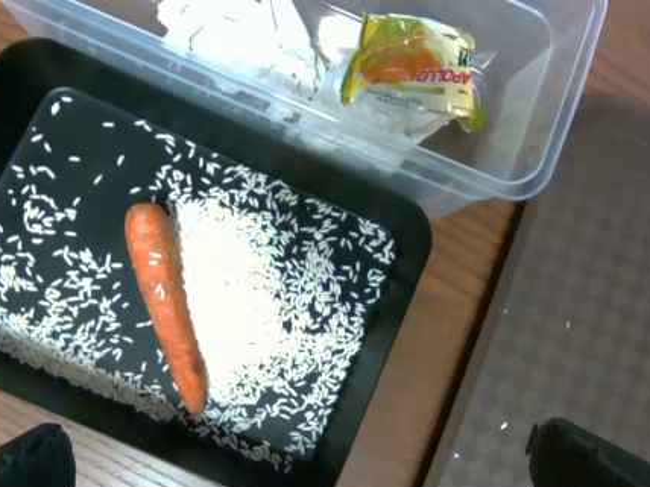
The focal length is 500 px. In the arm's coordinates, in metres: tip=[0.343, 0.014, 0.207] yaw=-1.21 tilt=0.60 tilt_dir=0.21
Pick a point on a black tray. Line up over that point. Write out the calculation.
Black tray: pixel (40, 67)
Where the gripper would land: (259, 375)
Offset right in the image ≈ -0.139 m
Offset up in the image ≈ 0.185 m
Image right, in the arm's axes = (cos(yaw), sin(yaw)) = (cos(-1.21), sin(-1.21)) = (0.353, -0.936)
Image up, in the arm's axes = (-sin(yaw), cos(yaw)) = (0.936, 0.353)
Move = offset right · image right + offset up · image up = -0.139 · (0.353, -0.936) + 0.185 · (0.936, 0.353) = (0.124, 0.195) m
Target = tip + move = (0.343, 0.014) + (0.124, 0.195) = (0.467, 0.209) m
Length of the move = √(0.124² + 0.195²) = 0.231 m
Already lined up (within 0.02 m)? 0.231 ≥ 0.02, so no
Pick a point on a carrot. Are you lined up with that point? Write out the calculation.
Carrot: pixel (151, 234)
Where the gripper would land: (259, 375)
Offset right in the image ≈ -0.065 m
Offset up in the image ≈ 0.081 m
Image right, in the arm's axes = (cos(yaw), sin(yaw)) = (cos(-1.21), sin(-1.21)) = (0.353, -0.936)
Image up, in the arm's axes = (-sin(yaw), cos(yaw)) = (0.936, 0.353)
Move = offset right · image right + offset up · image up = -0.065 · (0.353, -0.936) + 0.081 · (0.936, 0.353) = (0.053, 0.089) m
Target = tip + move = (0.343, 0.014) + (0.053, 0.089) = (0.396, 0.103) m
Length of the move = √(0.053² + 0.089²) = 0.104 m
Lined up (within 0.02 m)? 0.104 ≥ 0.02, so no
